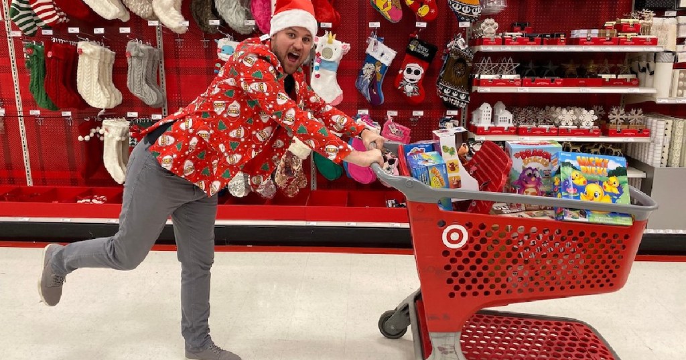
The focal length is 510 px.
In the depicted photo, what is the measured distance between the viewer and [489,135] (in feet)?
12.5

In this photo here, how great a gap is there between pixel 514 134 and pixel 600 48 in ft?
2.76

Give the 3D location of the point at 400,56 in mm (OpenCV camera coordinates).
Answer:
(483, -1031, 4230)

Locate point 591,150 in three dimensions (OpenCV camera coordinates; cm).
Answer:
(195, -23, 398)

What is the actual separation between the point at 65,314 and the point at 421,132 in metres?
2.92

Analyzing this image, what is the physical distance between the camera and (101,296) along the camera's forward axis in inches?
118

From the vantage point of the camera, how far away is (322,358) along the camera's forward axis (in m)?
2.41

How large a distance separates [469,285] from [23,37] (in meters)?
4.28

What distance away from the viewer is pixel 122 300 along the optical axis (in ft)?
9.71

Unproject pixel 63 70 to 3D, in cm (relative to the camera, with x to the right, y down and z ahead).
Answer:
(-221, -86, 400)

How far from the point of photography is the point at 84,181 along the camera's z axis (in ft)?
15.0

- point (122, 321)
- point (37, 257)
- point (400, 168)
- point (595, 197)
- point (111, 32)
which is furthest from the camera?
point (111, 32)

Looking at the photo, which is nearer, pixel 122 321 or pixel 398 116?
pixel 122 321

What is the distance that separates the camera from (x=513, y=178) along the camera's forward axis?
1.90m

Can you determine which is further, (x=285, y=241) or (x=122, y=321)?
(x=285, y=241)

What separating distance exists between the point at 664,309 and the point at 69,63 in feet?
14.8

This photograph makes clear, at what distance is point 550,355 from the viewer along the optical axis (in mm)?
2125

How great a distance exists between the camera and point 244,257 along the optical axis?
364 cm

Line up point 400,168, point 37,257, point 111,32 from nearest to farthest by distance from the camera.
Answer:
point 400,168 < point 37,257 < point 111,32

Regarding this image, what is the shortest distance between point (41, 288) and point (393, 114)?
8.94ft

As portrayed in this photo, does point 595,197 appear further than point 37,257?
No

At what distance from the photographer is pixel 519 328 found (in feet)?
7.68

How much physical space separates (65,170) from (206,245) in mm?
2962
